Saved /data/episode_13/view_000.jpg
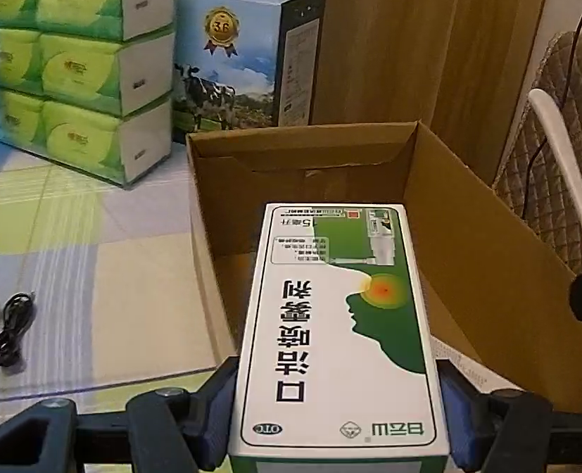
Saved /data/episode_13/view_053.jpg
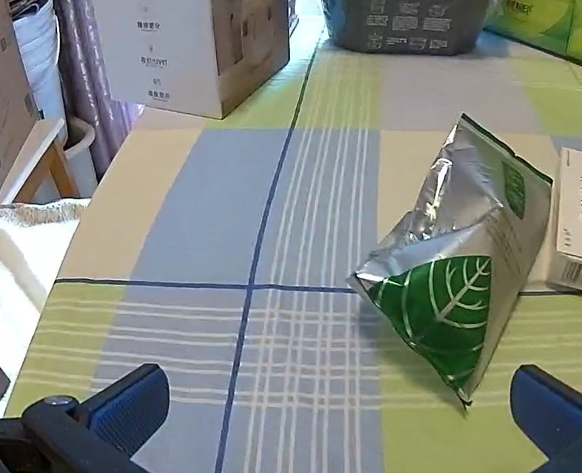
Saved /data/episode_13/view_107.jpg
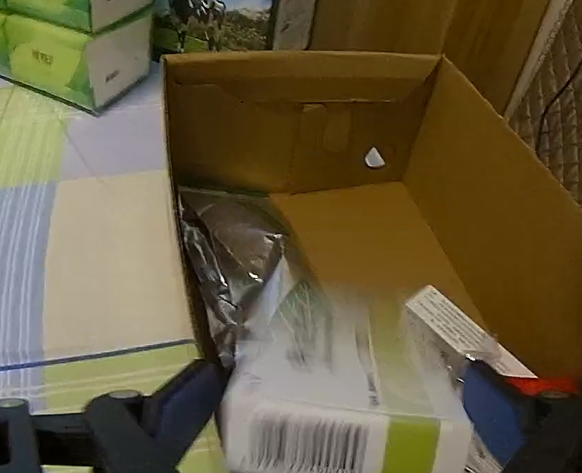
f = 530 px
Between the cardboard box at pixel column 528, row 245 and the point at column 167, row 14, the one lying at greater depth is the point at column 167, row 14.
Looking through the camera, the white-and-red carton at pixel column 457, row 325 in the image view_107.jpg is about 0.315 meters away.
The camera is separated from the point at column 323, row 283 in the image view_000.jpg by 0.168 meters.
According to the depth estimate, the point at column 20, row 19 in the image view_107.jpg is 0.453 meters from the camera.
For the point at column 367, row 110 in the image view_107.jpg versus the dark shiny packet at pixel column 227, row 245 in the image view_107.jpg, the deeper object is the point at column 367, row 110 in the image view_107.jpg.
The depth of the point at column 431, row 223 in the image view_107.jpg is 0.433 meters.
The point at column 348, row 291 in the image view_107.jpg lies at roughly 0.376 meters from the camera.
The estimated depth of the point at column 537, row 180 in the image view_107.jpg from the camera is 0.297 meters.
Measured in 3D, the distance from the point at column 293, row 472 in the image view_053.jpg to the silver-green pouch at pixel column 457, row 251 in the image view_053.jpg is 0.130 meters.
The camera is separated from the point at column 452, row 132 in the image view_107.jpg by 0.382 meters.
